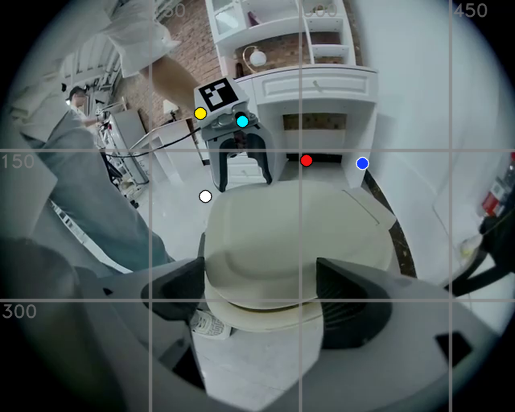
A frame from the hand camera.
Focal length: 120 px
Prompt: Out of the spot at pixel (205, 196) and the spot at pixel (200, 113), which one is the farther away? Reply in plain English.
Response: In this photo, of the spot at pixel (205, 196) and the spot at pixel (200, 113), the more distant one is the spot at pixel (205, 196).

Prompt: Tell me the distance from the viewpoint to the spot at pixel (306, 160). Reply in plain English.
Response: The depth at the spot at pixel (306, 160) is 128 cm.

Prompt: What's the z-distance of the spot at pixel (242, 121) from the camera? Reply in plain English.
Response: Judging by eye, the spot at pixel (242, 121) is 19 cm from the camera.

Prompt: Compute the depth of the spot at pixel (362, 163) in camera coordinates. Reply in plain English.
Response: The camera is separated from the spot at pixel (362, 163) by 60 cm.

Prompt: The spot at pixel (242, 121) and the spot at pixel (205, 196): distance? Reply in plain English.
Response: The direct distance between the spot at pixel (242, 121) and the spot at pixel (205, 196) works out to 104 cm.

